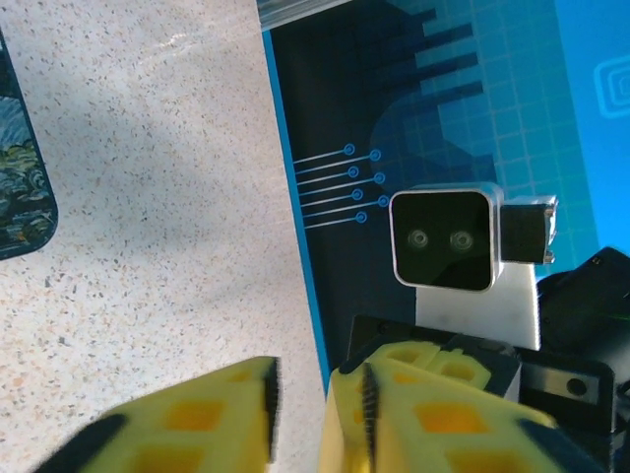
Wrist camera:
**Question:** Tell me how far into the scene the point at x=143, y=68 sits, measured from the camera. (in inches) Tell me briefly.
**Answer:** From where the picture was taken, the point at x=143, y=68 is about 12.0 inches away.

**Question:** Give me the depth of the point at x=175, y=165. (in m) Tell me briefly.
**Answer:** From the lens, the point at x=175, y=165 is about 0.324 meters away.

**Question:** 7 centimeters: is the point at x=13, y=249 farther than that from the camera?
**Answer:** yes

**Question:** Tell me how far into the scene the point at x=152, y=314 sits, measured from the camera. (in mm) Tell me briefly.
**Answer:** The point at x=152, y=314 is at a depth of 268 millimeters.

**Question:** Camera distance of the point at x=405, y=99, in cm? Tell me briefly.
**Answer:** The point at x=405, y=99 sits 59.1 centimeters from the camera.

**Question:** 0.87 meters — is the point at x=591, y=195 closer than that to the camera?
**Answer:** yes

